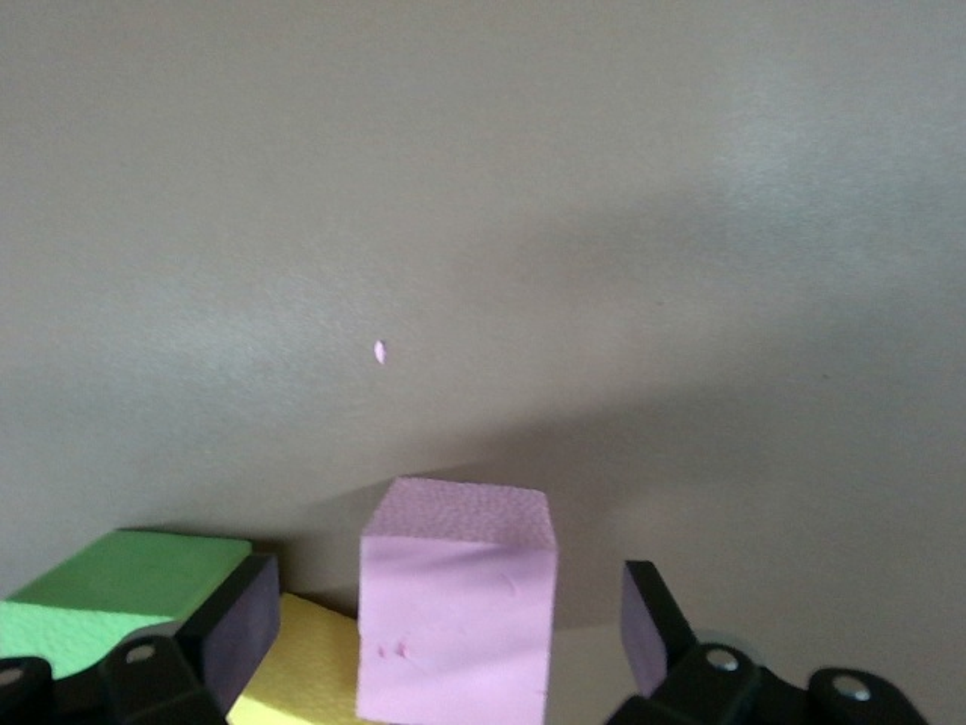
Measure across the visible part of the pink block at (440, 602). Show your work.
Physical size ≈ 5.9 cm
Edges: (361, 600), (551, 605)
Size in the image = √((551 - 361)² + (605 - 600)²) = 190 px
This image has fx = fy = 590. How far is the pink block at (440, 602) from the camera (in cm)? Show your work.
Depth = focal length · physical size / size in the image = 590 · 5.9 / 190 = 18.3 cm
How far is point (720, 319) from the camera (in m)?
0.225
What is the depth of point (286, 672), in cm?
20.8
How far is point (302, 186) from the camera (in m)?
0.223
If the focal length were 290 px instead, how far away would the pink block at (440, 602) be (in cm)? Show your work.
Depth = focal length · physical size / size in the image = 290 · 5.9 / 190 = 9.0 cm
